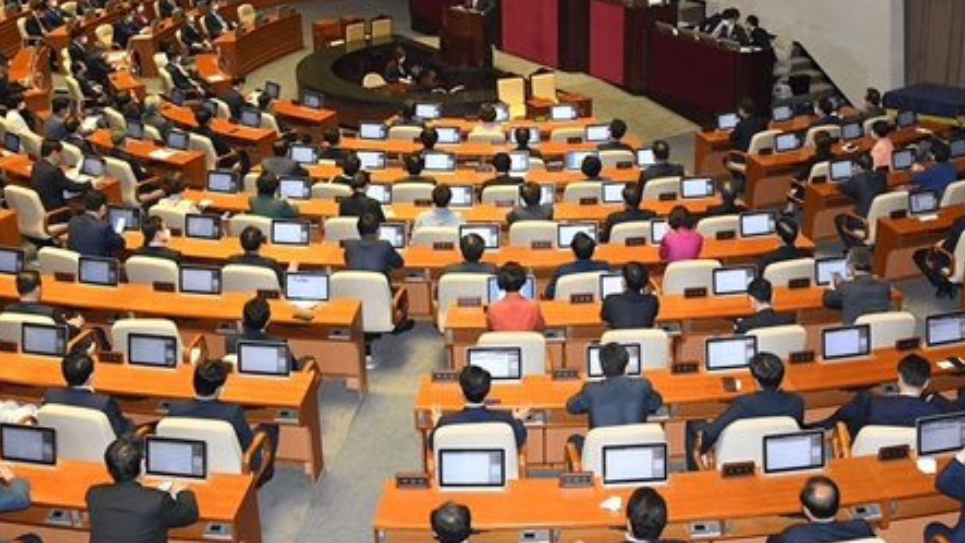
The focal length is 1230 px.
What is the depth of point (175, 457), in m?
7.22
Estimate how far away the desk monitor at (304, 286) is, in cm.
974.2
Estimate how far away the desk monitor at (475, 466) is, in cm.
714.5
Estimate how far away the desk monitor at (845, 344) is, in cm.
882.0
